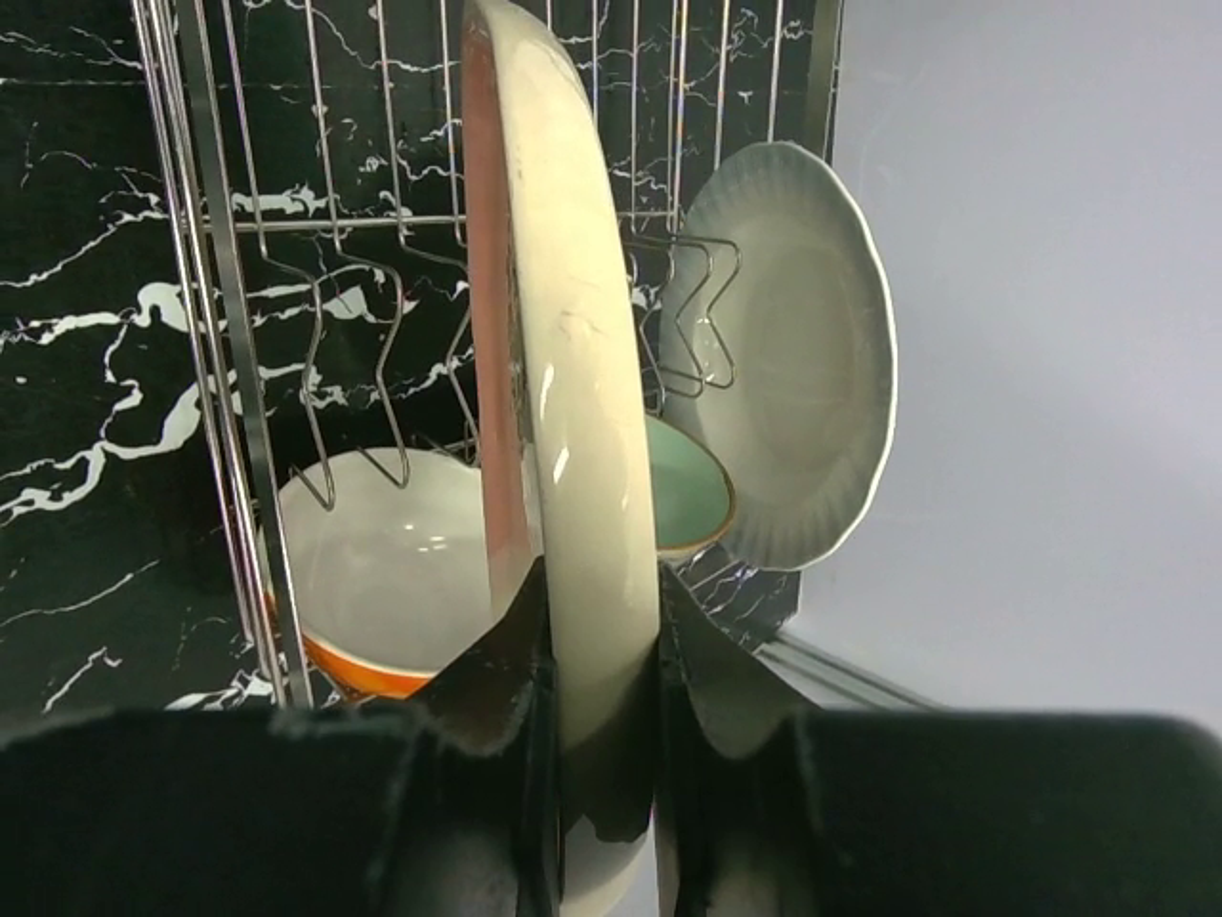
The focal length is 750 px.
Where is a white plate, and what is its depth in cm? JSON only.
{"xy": [799, 428], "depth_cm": 37.1}
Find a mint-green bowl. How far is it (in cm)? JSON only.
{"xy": [694, 488], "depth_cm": 39.8}
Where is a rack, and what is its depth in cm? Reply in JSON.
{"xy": [218, 86], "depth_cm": 27.7}
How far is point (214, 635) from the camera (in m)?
0.332
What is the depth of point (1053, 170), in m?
0.518
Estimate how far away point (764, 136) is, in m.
0.539
